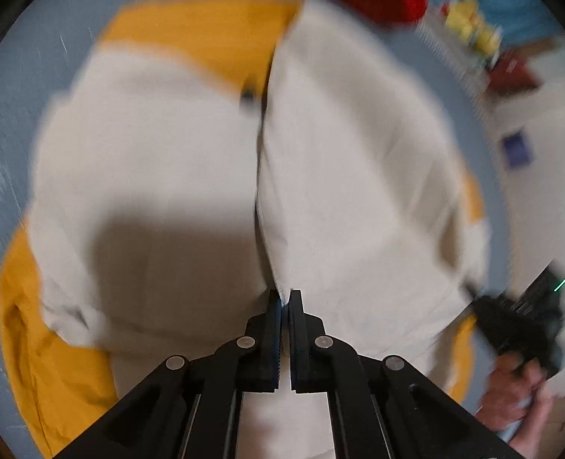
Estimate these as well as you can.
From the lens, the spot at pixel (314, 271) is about 0.168 meters away.
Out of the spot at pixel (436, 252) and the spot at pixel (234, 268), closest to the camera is the spot at pixel (234, 268).
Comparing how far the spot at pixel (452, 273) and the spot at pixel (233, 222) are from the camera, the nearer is the spot at pixel (233, 222).
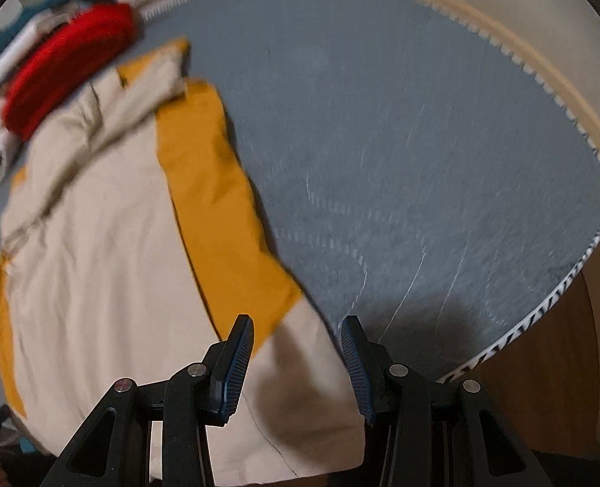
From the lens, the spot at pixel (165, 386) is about 0.070 meters away.
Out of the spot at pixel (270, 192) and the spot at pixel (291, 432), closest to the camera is the spot at pixel (291, 432).
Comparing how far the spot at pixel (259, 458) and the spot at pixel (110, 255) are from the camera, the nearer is the spot at pixel (259, 458).
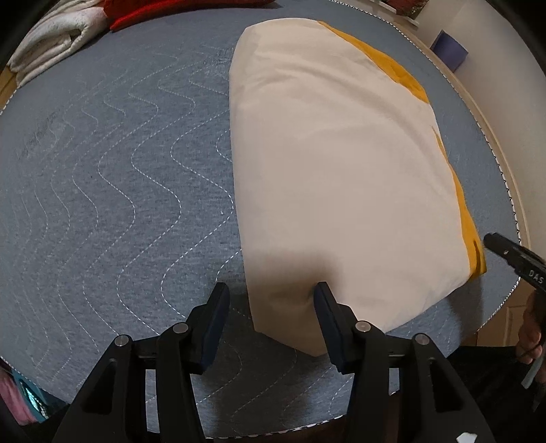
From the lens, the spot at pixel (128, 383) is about 0.043 meters away.
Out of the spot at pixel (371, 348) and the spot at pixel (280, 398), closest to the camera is the spot at pixel (371, 348).
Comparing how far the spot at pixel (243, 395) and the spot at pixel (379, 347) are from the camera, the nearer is the spot at pixel (379, 347).
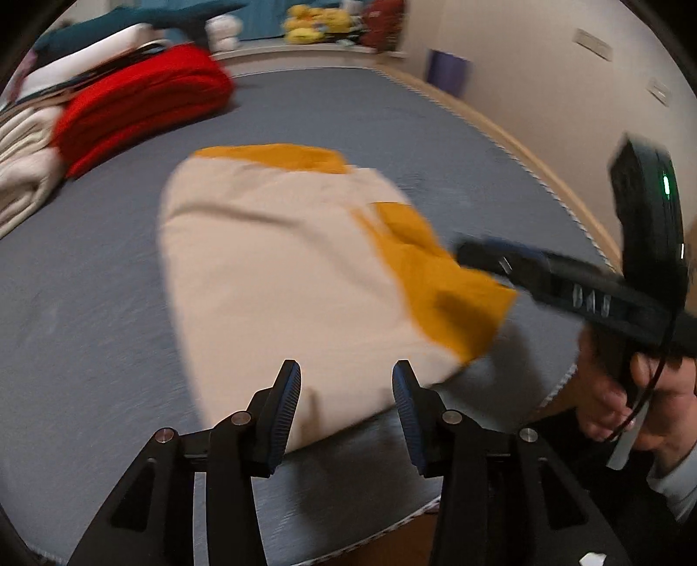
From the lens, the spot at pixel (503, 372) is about 0.294 meters away.
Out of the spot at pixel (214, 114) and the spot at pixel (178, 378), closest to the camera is the spot at pixel (178, 378).
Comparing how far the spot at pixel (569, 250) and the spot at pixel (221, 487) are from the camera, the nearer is the spot at pixel (221, 487).
